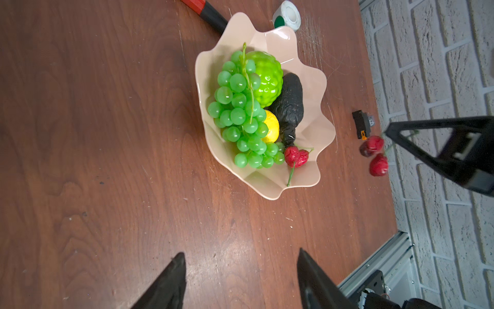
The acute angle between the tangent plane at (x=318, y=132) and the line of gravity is 46°.
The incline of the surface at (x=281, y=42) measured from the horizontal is 28°.
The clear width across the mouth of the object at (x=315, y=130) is 24.1 cm.
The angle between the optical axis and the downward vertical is 32°.
